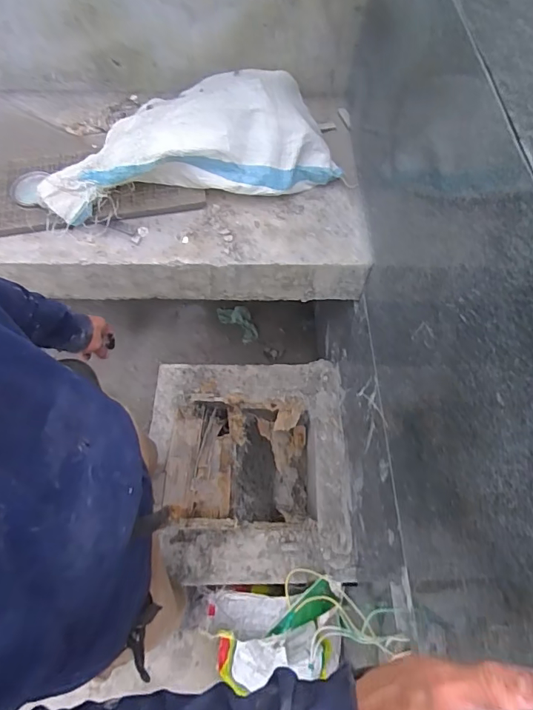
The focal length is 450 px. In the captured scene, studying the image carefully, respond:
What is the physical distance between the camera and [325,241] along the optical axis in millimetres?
828

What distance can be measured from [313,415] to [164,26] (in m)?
0.91

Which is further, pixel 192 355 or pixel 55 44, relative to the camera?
pixel 192 355

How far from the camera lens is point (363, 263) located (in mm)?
806

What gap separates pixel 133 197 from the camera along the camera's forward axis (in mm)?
813

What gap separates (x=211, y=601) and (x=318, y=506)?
0.950ft

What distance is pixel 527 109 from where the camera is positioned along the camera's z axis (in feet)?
1.24

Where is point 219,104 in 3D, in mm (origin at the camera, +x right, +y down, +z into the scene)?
(-82, -439, 733)

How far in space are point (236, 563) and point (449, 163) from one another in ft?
2.94

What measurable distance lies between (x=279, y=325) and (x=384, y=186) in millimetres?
773

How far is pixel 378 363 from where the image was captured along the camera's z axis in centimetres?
78.9

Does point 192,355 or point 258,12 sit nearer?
point 258,12

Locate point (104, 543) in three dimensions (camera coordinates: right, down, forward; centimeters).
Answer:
(-14.9, 16.9, 43.5)

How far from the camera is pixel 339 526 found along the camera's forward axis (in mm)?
1029

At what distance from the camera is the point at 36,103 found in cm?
92.7

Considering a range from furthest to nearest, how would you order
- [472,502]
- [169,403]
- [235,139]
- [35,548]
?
[169,403], [235,139], [472,502], [35,548]

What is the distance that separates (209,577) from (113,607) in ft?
1.71

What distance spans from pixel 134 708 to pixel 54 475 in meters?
0.17

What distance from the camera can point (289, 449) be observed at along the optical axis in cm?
125.1

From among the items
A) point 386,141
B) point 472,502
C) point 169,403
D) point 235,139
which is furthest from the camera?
point 169,403

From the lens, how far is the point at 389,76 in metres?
0.77

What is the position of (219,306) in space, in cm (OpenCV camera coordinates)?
(-16.8, -18.2, 157.3)

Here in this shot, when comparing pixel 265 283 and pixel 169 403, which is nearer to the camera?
pixel 265 283
